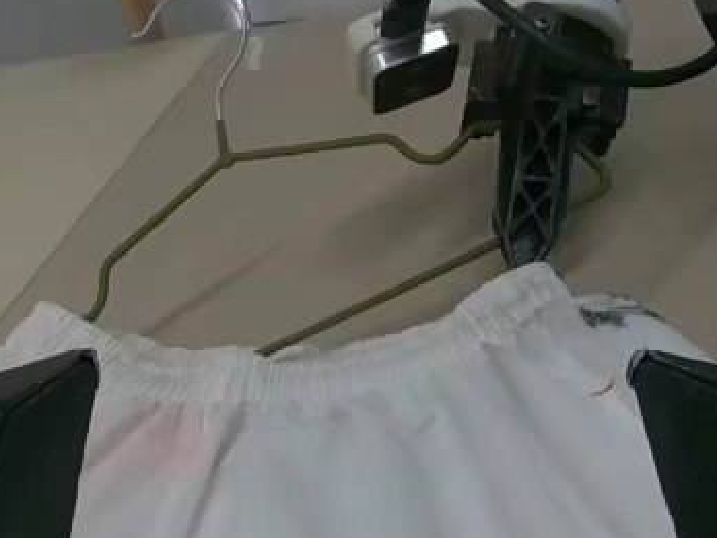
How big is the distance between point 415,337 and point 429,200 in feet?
0.431

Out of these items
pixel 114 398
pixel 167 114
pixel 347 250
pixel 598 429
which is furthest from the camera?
pixel 167 114

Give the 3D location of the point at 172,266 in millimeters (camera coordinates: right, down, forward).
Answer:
(-102, -1, 435)

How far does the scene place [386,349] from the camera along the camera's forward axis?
329 mm

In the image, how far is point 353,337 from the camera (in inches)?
14.07

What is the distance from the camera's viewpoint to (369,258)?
1.338ft

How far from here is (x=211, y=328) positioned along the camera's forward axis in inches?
14.96

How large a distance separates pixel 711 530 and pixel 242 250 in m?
0.365

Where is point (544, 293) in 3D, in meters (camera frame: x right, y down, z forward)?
(0.068, 0.010, 0.309)

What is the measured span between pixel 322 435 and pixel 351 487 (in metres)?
0.027

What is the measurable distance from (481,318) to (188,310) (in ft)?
0.503

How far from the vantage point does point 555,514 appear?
0.243 meters

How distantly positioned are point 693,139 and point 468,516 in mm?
285

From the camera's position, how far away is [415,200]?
0.448m

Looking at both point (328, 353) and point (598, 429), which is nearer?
point (598, 429)

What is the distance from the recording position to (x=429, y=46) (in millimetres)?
343

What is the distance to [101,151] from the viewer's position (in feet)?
1.979

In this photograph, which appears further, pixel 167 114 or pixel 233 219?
pixel 167 114

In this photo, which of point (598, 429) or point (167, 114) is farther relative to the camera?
point (167, 114)

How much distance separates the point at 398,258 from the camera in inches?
15.85

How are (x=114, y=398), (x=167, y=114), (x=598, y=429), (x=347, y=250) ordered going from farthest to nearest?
(x=167, y=114)
(x=347, y=250)
(x=114, y=398)
(x=598, y=429)

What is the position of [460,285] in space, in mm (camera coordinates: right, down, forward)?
(45, 8, 374)

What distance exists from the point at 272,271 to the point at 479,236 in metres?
0.103
